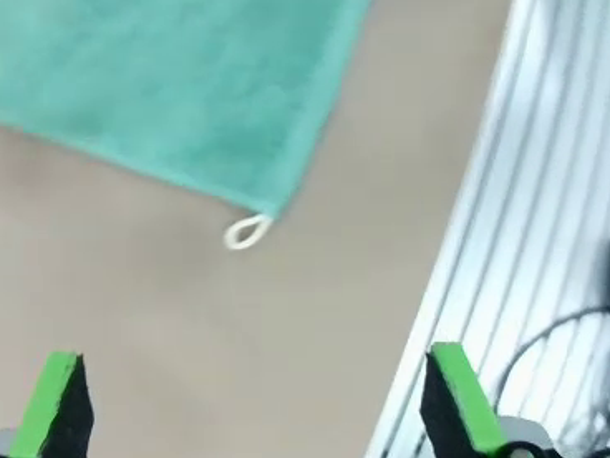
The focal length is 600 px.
Q1. distance from camera to the point at [128, 160]? Tell me briefly.
A1. Along the camera's viewing axis, the point at [128, 160] is 16.4 in out.

Q2. Let me check the distance from the point at [227, 364] to the table near [65, 269]. Tell me briefly.
A2. The point at [227, 364] and the table near [65, 269] are 5.3 in apart.

Q3. If I'm looking through this camera, how far away is the table near [65, 269]? Tell me briefly.
A3. Looking through the camera, the table near [65, 269] is about 16.2 in away.

